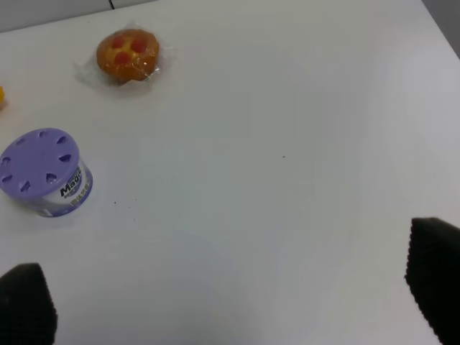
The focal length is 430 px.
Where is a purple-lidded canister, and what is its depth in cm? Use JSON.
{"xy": [44, 173], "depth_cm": 40.4}
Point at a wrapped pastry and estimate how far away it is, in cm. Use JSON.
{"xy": [128, 54], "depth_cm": 52.4}
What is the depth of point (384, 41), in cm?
52.9
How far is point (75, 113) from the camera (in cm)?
52.1
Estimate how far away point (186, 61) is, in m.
0.55
